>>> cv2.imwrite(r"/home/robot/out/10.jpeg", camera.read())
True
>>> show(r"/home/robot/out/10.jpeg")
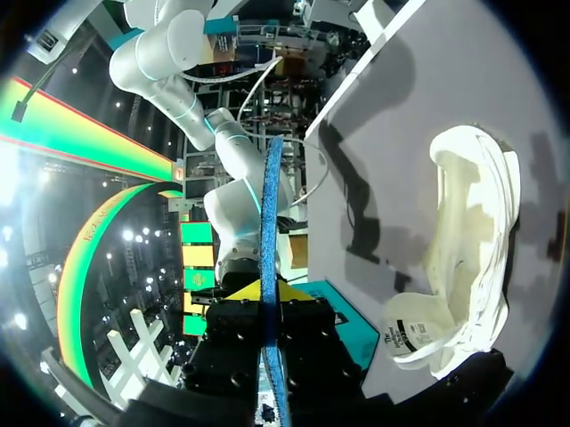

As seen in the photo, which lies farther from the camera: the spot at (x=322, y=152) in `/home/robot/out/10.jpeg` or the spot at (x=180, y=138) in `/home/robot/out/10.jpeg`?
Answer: The spot at (x=180, y=138) in `/home/robot/out/10.jpeg`.
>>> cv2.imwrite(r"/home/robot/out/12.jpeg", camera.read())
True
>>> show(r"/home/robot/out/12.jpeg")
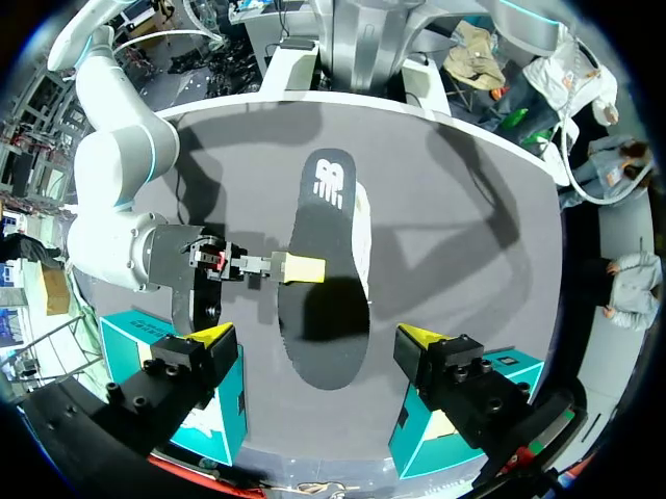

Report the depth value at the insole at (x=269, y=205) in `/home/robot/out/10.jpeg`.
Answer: 9.3 cm.
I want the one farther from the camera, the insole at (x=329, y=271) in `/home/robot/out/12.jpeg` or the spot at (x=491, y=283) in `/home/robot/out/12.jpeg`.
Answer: The spot at (x=491, y=283) in `/home/robot/out/12.jpeg`.
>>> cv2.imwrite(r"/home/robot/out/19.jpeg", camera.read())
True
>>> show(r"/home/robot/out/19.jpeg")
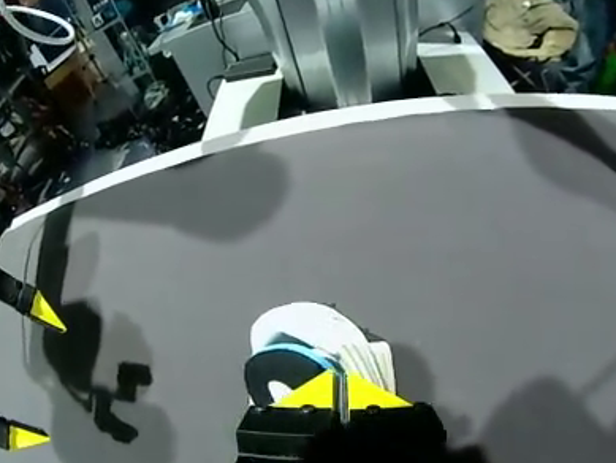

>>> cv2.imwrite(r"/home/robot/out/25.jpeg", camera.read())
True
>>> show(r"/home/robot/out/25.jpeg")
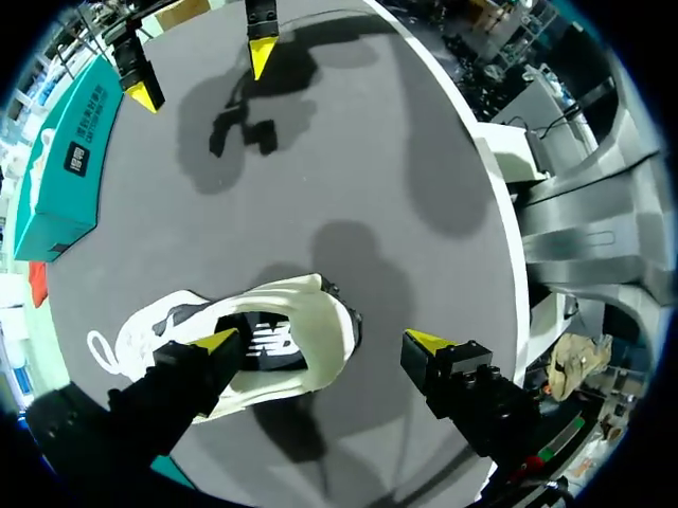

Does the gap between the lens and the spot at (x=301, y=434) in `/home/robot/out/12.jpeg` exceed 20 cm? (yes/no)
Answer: Yes.
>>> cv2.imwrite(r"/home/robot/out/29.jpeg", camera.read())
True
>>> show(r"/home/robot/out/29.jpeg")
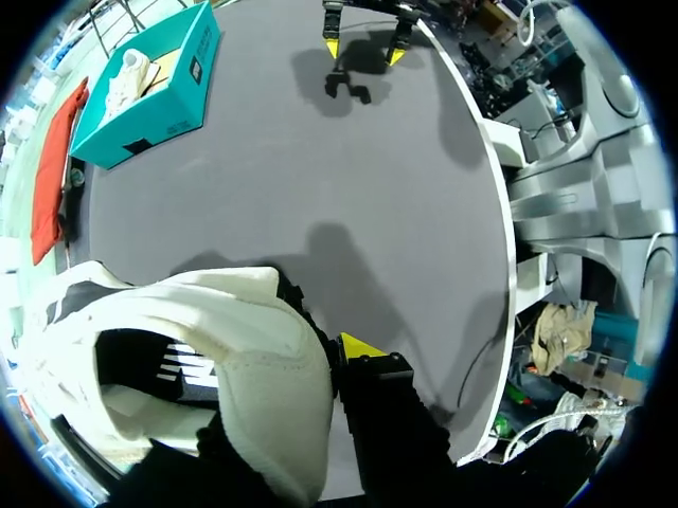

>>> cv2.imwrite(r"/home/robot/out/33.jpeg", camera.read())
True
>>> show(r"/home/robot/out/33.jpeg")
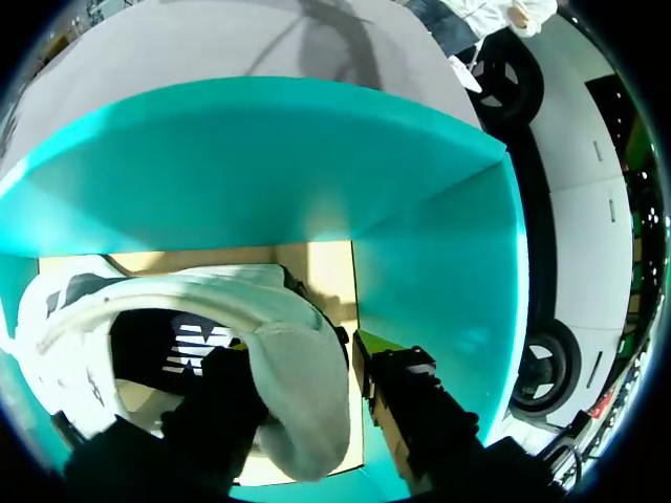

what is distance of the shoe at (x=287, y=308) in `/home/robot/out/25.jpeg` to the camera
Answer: 13.3 cm.
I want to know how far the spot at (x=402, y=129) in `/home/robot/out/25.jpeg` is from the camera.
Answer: 24.8 cm.
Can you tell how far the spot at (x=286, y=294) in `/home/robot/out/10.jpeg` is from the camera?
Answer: 9.3 cm.
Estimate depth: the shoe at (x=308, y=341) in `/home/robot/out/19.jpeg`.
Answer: 14.9 cm.
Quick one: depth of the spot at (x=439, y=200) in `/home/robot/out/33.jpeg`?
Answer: 8.5 cm.
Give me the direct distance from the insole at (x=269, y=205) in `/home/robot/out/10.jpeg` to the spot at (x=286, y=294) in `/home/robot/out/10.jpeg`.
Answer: 4.8 cm.
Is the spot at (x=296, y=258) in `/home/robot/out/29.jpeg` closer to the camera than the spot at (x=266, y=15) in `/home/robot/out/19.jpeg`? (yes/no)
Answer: Yes.
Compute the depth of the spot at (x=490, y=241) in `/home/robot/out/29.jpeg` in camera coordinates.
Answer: 39.4 cm.
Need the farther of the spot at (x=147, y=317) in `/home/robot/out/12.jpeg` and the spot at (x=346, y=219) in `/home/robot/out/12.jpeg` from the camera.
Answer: The spot at (x=147, y=317) in `/home/robot/out/12.jpeg`.
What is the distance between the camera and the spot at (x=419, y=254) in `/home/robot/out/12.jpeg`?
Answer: 45.0 cm.
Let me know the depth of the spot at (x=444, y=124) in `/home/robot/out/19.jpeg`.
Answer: 37.1 cm.
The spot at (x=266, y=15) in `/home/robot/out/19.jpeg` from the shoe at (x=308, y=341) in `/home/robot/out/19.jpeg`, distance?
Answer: 66.3 cm.
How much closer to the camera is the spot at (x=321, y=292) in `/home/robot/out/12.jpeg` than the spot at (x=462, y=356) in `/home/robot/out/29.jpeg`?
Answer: 18.1 cm.
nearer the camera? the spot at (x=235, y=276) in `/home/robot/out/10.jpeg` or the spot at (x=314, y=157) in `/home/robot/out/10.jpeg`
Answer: The spot at (x=235, y=276) in `/home/robot/out/10.jpeg`.
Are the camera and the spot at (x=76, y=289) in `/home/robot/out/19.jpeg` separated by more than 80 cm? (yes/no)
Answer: No.
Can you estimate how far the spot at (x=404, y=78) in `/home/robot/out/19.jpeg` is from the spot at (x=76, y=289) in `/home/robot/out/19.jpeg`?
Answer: 77.4 cm.
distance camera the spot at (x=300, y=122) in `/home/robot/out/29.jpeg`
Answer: 35.1 cm.
